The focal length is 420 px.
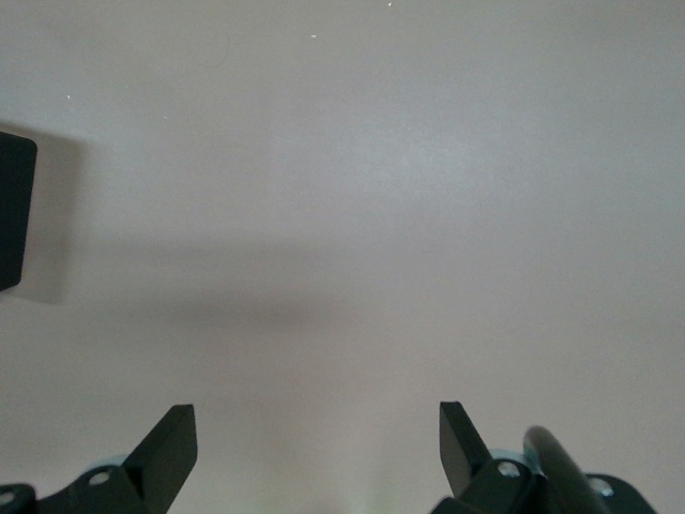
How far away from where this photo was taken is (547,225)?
61.6 cm

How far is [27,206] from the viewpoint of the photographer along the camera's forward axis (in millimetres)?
605

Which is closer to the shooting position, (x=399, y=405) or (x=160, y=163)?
(x=160, y=163)

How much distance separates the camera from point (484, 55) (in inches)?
22.84

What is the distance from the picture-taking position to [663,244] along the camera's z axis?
617mm

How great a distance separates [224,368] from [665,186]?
0.723m

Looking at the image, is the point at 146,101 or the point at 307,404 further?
the point at 307,404

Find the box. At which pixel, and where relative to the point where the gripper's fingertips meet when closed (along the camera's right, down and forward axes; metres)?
(14,209), offset (-0.457, -0.129, 0.416)

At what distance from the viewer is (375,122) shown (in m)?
0.596

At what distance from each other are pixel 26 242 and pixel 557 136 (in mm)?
808

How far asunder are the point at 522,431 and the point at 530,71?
1.811 ft

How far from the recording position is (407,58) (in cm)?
58.2

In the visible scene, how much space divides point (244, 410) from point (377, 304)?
0.277 m

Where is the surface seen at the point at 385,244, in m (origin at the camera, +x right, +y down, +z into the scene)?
(0.061, -0.021, 0.623)

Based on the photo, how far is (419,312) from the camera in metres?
0.638

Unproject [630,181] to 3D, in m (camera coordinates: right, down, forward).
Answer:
(0.420, -0.114, 0.604)

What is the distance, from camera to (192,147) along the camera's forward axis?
60.5 cm
